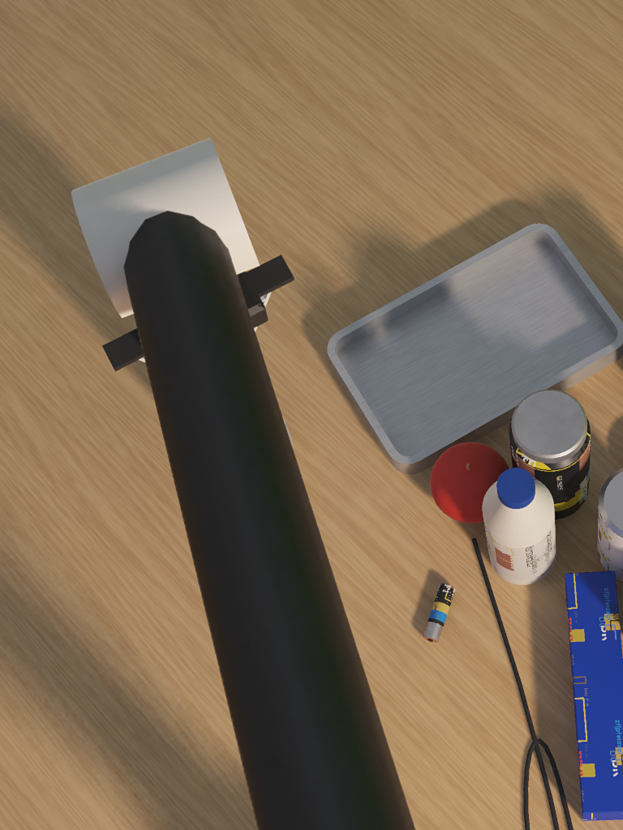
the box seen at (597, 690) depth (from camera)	130 cm.
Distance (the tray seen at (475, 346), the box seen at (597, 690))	35 cm.
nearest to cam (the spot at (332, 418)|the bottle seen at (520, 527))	The bottle seen at (520, 527).
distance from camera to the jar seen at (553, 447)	127 cm.
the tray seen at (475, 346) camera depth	148 cm.
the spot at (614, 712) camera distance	129 cm.
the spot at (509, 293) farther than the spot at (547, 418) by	21 cm.
